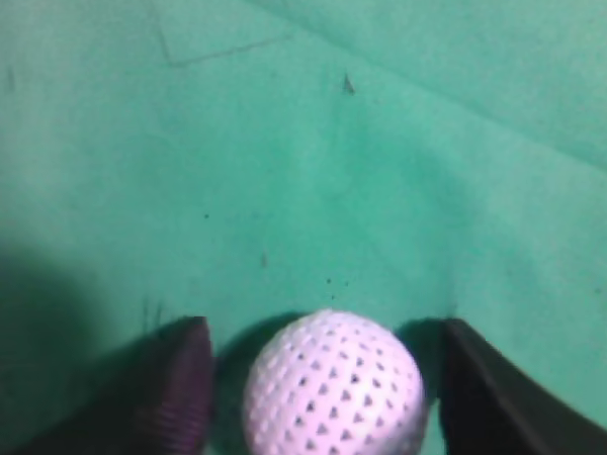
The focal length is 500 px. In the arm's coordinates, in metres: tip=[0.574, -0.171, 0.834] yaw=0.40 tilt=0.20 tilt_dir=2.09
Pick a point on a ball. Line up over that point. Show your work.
Ball: pixel (335, 395)
Spot straight below the gripper: (321, 313)
Error right in the image ≈ 0.003 m
Error up in the image ≈ -0.007 m
Image right, in the arm's axes = (cos(yaw), sin(yaw)) = (cos(0.40), sin(0.40)) = (0.921, 0.389)
Image up, in the arm's axes = (-sin(yaw), cos(yaw)) = (-0.389, 0.921)
Move = error right × image right + error up × image up = 0.003 × (0.921, 0.389) + (-0.007) × (-0.389, 0.921) = (0.005, -0.005) m
Target = tip + move = (0.574, -0.171) + (0.005, -0.005) = (0.579, -0.176) m
Length of the move = √(0.005² + (-0.005)²) = 0.007 m
Lined up to begin with (within 0.02 m)? 0.007 < 0.02, so yes
